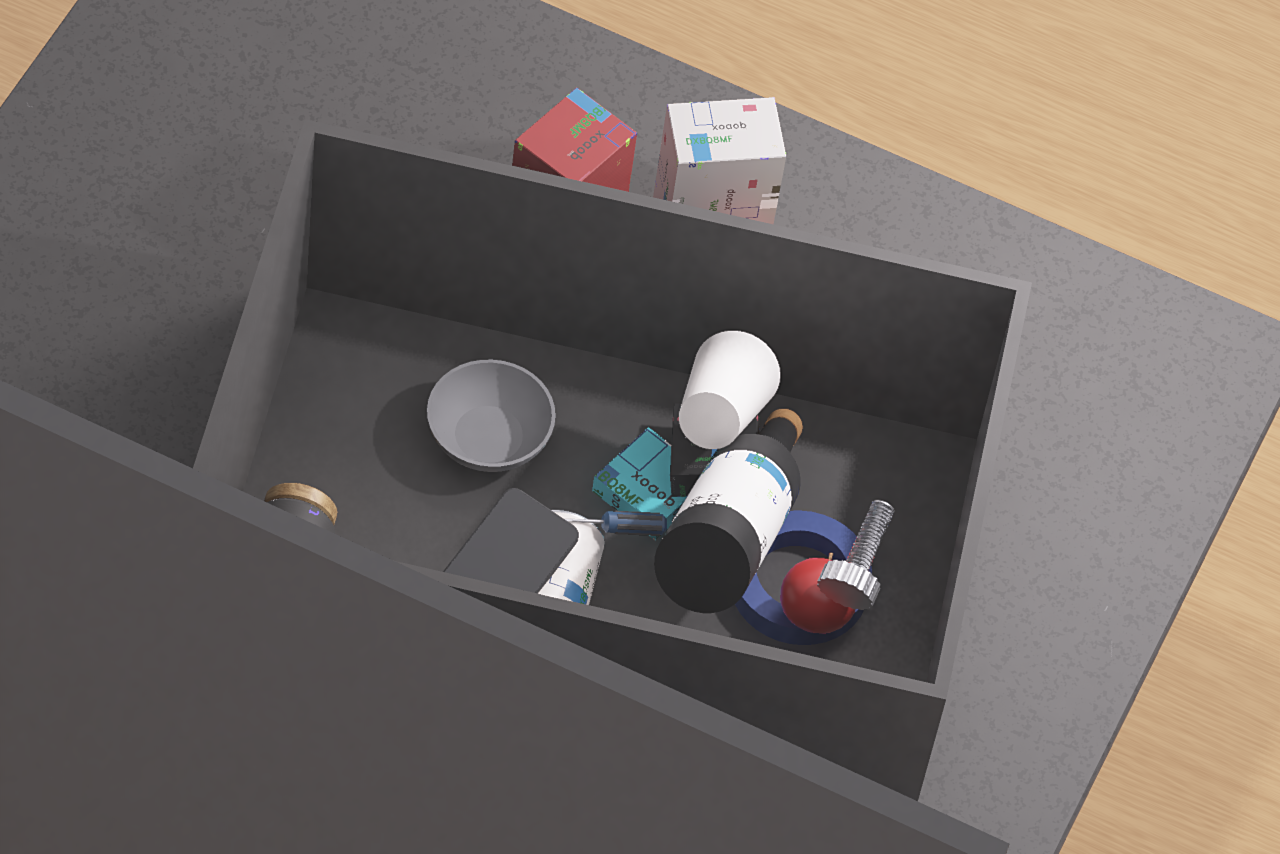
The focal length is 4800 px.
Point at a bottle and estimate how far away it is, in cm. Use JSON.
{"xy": [731, 518], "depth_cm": 369.6}
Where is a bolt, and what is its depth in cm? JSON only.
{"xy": [854, 572], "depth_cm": 378.6}
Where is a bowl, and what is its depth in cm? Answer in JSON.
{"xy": [491, 415], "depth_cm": 398.5}
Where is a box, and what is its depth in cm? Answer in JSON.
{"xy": [640, 478], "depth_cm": 393.9}
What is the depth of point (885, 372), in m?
3.969
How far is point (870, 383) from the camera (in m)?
3.986
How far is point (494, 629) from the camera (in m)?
3.199
